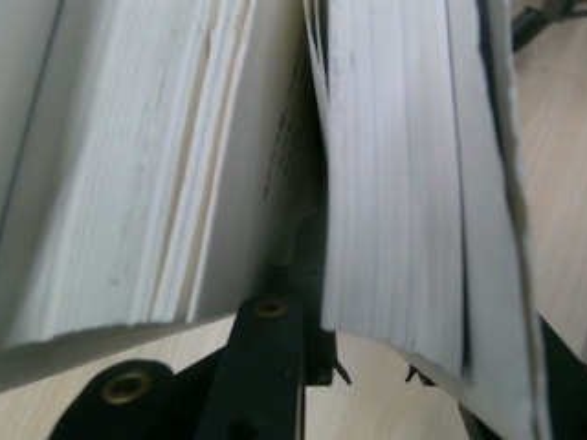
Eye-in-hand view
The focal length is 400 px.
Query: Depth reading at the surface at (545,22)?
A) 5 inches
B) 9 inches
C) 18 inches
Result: B
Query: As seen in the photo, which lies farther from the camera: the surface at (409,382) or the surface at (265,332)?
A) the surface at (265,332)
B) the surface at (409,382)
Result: B
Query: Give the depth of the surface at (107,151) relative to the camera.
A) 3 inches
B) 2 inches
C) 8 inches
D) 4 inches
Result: A
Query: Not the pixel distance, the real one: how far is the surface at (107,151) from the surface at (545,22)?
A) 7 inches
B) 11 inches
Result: B
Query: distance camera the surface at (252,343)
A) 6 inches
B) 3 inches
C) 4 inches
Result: B
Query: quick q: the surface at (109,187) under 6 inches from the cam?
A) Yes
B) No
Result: A
